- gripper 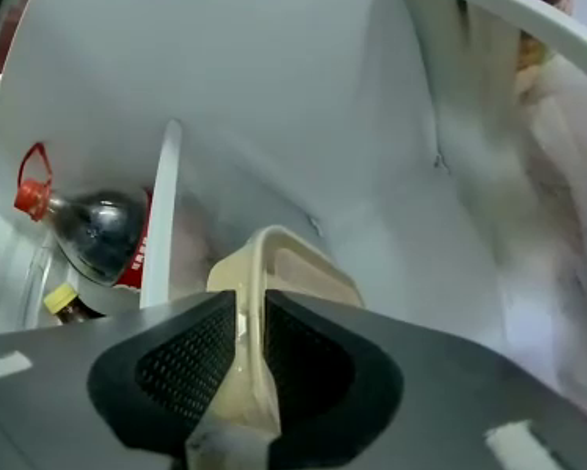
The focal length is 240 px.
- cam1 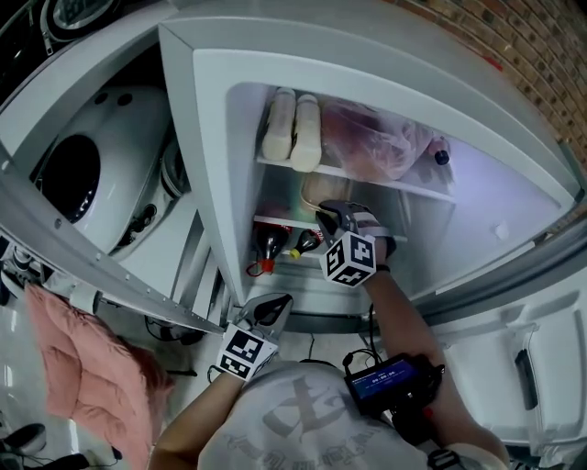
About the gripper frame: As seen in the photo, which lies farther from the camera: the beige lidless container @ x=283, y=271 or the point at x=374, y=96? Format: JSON {"answer": "point at x=374, y=96"}
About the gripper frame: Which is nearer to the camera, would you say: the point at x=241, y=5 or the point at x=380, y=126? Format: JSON {"answer": "point at x=241, y=5"}
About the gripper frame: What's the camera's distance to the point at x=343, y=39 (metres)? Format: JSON {"answer_m": 0.132}
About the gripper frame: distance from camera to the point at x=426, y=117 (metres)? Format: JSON {"answer_m": 0.215}
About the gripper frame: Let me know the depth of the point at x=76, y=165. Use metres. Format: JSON {"answer_m": 0.171}
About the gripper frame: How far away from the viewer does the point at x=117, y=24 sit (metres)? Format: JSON {"answer_m": 0.083}
